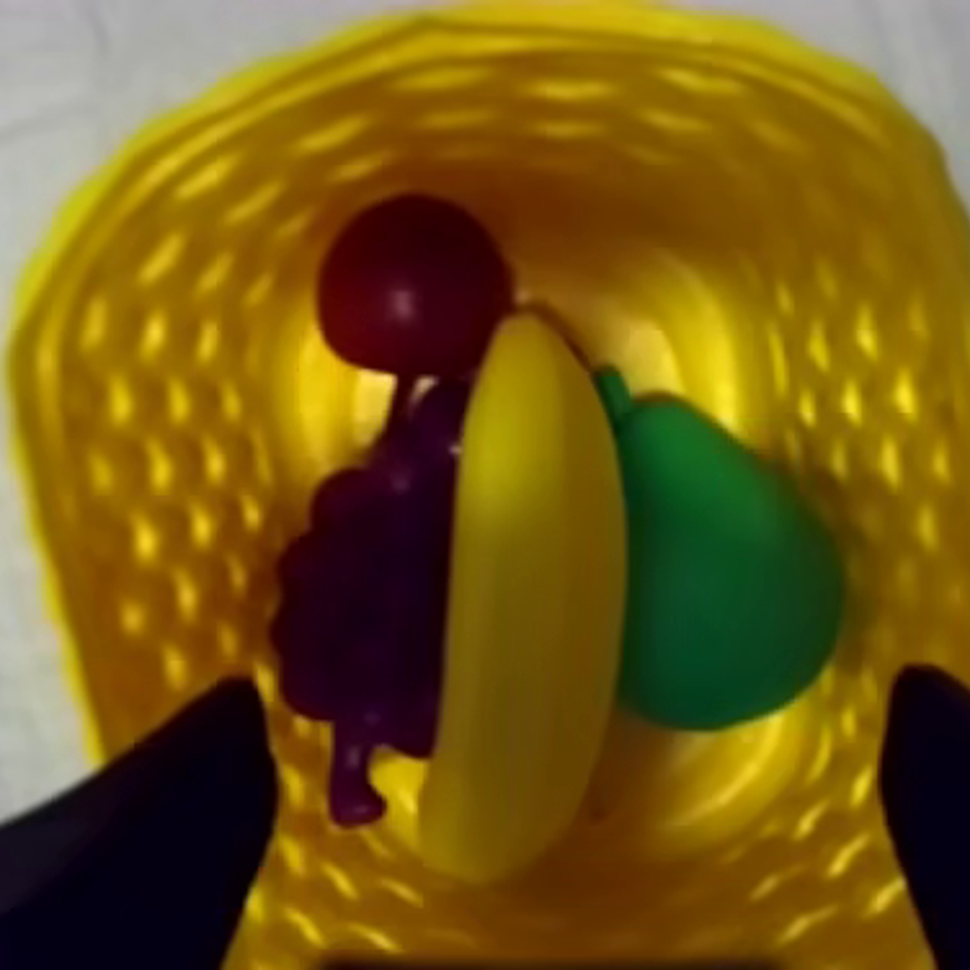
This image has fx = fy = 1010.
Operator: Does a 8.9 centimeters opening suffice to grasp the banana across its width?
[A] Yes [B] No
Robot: [A] Yes
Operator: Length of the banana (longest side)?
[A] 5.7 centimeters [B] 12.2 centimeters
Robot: [B] 12.2 centimeters
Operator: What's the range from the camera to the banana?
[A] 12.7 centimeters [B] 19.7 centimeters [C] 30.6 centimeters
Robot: [B] 19.7 centimeters
